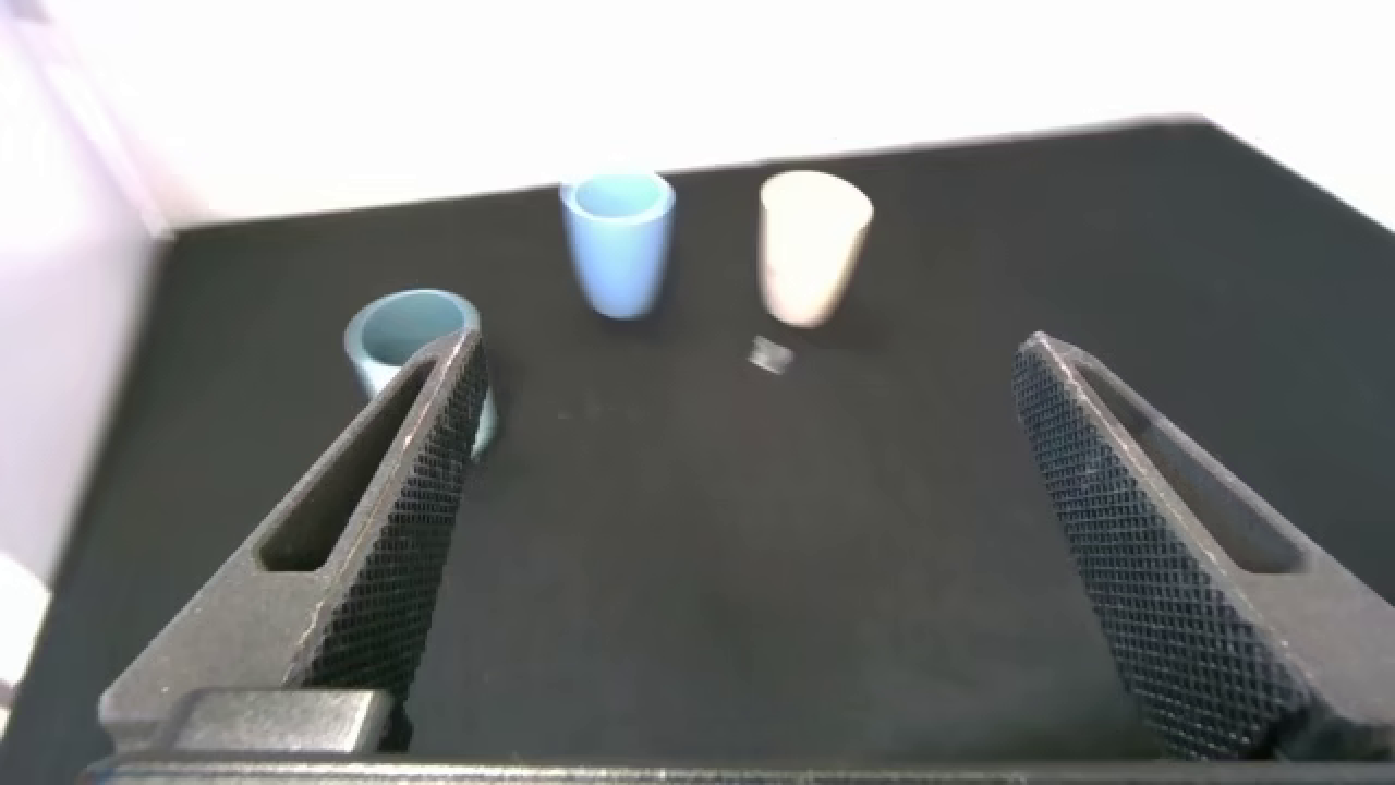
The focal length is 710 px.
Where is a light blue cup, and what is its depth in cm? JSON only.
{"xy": [633, 227], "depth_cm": 49.9}
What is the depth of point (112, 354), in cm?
52.7
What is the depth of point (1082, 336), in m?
0.583
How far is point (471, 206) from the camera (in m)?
0.681
